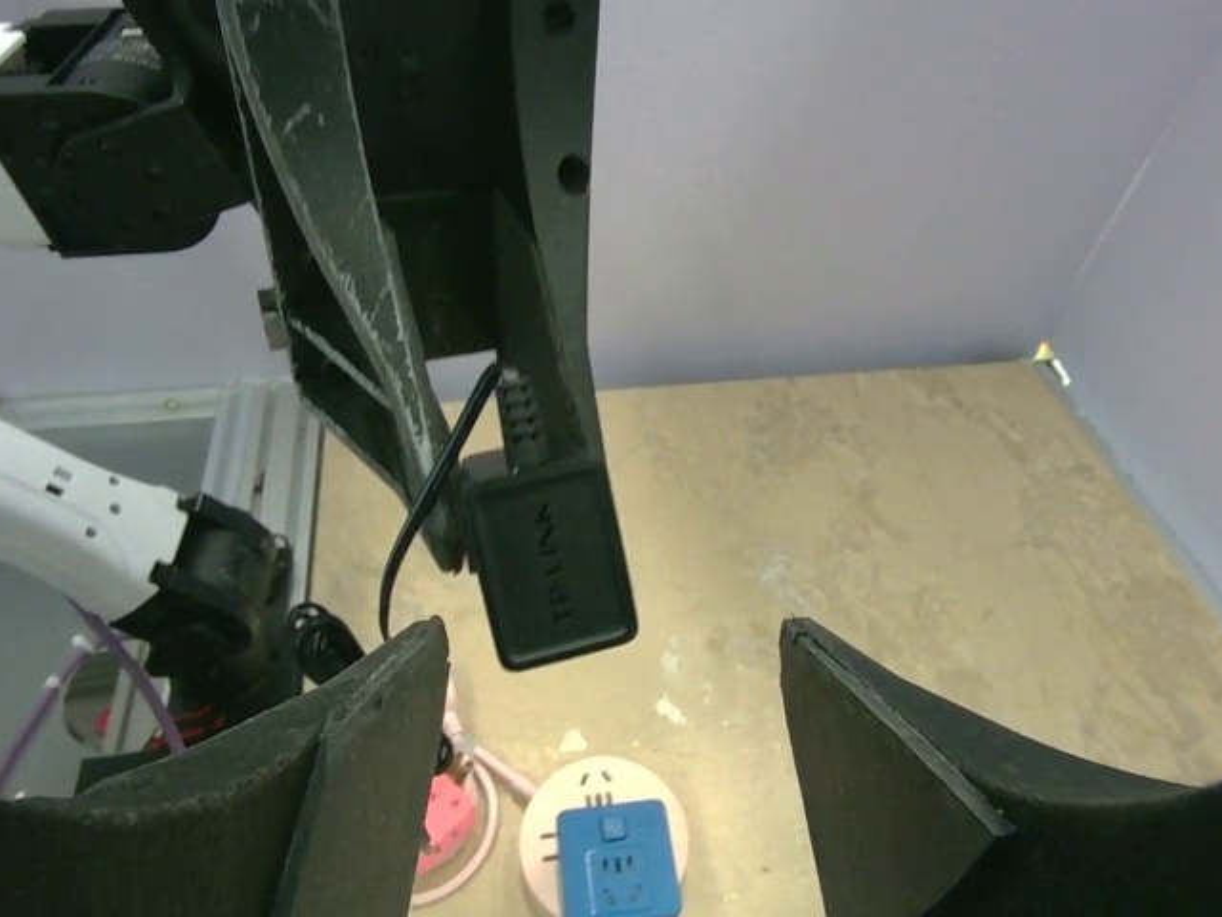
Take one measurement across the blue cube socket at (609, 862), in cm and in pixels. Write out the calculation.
Physical size ~ 5.8 cm
Edge pixels: (561, 868), (673, 856)
Size in pixels = sqrt((673 - 561)**2 + (868 - 856)**2) = 113 px
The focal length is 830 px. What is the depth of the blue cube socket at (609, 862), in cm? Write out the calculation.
Depth = focal length * physical size / size in pixels = 830 * 5.8 / 113 = 42.6 cm
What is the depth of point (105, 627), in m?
0.47
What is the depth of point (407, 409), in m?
0.17
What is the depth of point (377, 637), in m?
0.60
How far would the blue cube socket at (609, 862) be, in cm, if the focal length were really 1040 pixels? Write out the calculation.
Depth = focal length * physical size / size in pixels = 1040 * 5.8 / 113 = 53.4 cm
